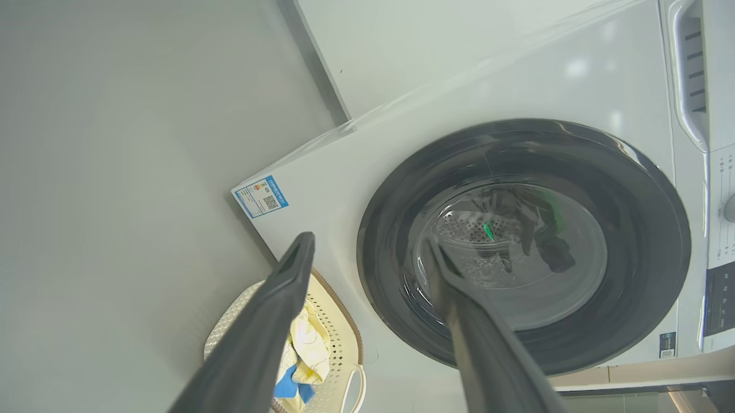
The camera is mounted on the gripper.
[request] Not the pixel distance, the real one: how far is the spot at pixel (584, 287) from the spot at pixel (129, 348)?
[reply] It comes to 26.2 inches.
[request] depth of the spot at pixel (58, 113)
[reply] Somewhere near 14.8 inches.
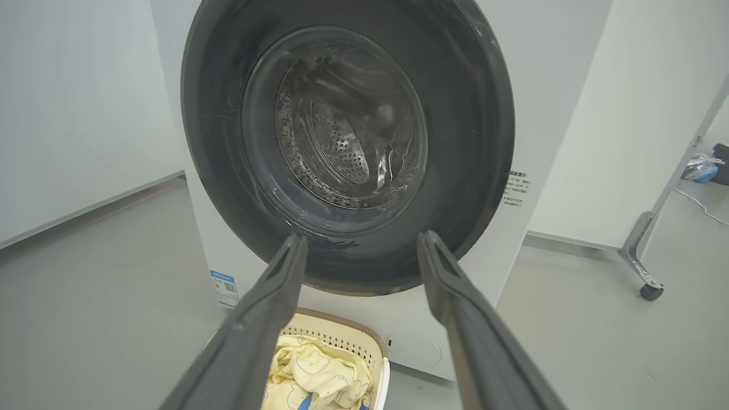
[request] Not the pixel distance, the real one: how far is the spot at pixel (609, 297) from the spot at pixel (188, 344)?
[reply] It comes to 44.4 inches.
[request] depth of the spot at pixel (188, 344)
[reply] Somewhere near 23.4 inches.
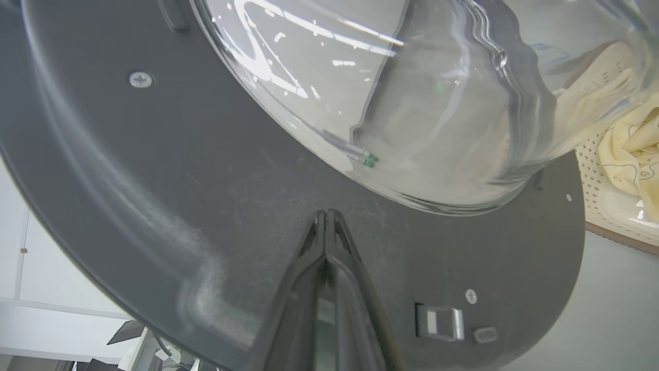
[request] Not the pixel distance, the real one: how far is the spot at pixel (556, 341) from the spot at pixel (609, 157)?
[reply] It comes to 11.8 inches.
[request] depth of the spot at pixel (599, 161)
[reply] Somewhere near 13.2 inches.
